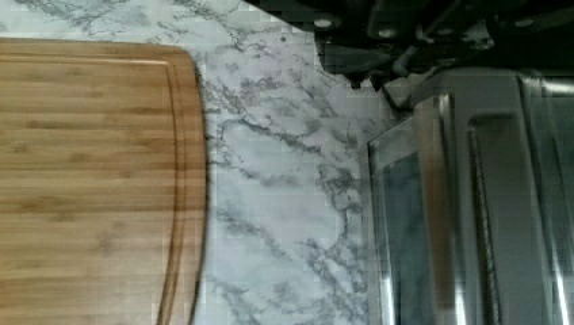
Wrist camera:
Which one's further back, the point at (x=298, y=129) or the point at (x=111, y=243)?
the point at (x=298, y=129)
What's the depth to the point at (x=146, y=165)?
0.370 meters
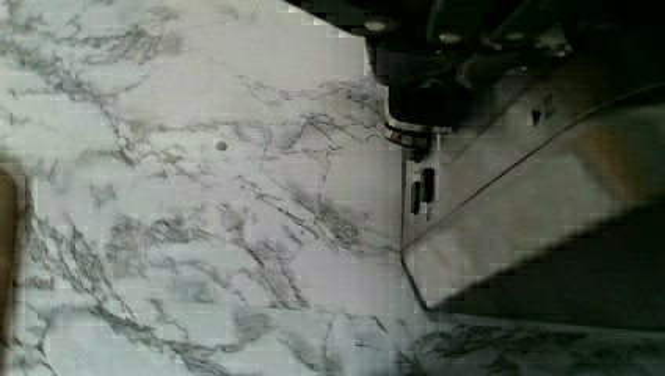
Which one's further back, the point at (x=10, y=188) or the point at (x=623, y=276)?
the point at (x=10, y=188)
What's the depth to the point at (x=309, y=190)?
0.271 meters
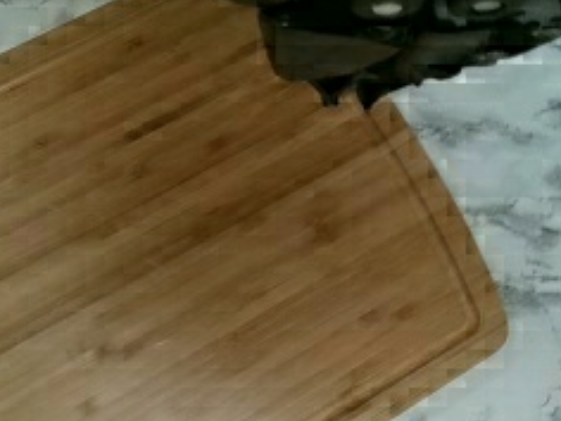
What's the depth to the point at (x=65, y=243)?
0.402 meters
